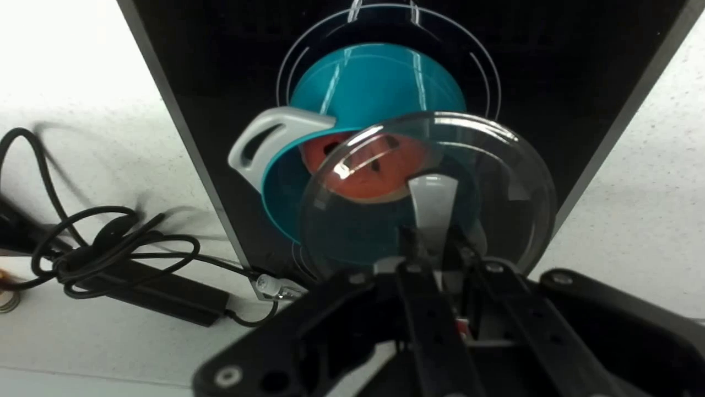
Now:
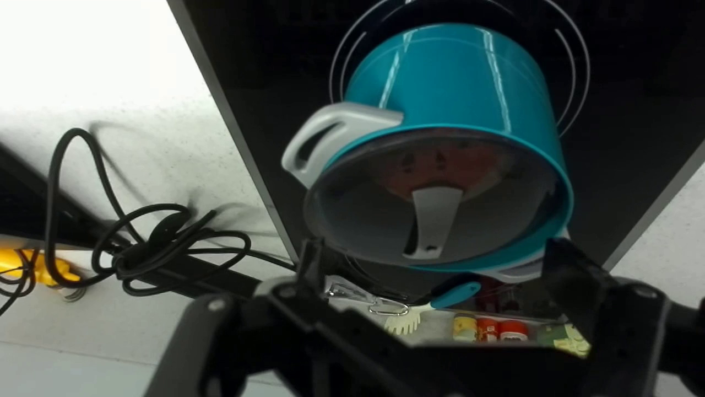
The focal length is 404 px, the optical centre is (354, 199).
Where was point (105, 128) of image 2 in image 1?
[50, 128]
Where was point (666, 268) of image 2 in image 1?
[578, 266]
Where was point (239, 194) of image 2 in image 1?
[189, 197]
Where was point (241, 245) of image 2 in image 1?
[189, 249]
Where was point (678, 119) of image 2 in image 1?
[575, 133]
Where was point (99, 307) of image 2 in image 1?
[34, 318]
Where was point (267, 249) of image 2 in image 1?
[216, 253]
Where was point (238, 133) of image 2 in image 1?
[188, 137]
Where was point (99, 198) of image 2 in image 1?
[41, 201]
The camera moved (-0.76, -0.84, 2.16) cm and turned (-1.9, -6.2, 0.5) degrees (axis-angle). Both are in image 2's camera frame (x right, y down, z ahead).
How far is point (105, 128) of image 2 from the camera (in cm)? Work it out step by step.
In image 1: (50, 128)
Lens distortion: small
Without the rotation = (50, 128) rotated by (1.9, 6.2, -0.5) degrees = (111, 122)
Shift in x = 111 − 105 = 6 px, too small to triangulate
Depth ≈ 31.5 cm
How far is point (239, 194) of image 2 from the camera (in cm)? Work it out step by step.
In image 1: (189, 197)
Lens distortion: small
Without the rotation = (189, 197) rotated by (1.9, 6.2, -0.5) degrees = (238, 185)
Shift in y = 185 − 194 = -9 px, too small to triangulate
Depth ≈ 35.7 cm
